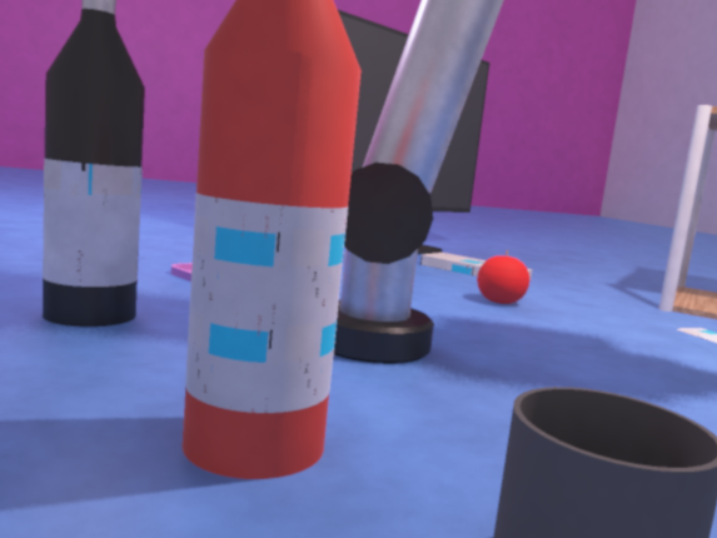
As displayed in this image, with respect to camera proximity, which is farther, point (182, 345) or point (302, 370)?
point (182, 345)

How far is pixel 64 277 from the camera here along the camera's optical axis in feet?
1.957

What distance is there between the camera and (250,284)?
33.5cm

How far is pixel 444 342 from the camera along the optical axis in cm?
68.2

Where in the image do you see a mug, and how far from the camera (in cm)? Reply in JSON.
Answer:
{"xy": [602, 497], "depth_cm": 24.2}

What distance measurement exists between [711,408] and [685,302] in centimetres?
55.3

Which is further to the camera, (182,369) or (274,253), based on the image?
(182,369)

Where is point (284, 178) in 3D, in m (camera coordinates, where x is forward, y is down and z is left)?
(0.327, -0.047, 0.038)

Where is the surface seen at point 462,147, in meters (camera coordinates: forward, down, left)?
(1.543, -0.300, -0.256)

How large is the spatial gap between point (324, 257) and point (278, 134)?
0.071m

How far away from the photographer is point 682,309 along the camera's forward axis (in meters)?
0.994

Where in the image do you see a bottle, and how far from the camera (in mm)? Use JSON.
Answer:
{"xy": [93, 174], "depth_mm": 583}

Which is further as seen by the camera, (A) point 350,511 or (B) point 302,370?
(B) point 302,370

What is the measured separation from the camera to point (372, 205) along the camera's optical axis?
0.568 m

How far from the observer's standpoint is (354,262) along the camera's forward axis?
1.970 feet

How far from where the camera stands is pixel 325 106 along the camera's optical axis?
1.080ft

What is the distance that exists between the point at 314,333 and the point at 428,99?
0.295 meters

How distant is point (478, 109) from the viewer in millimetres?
1562

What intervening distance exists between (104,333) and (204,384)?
0.284 metres
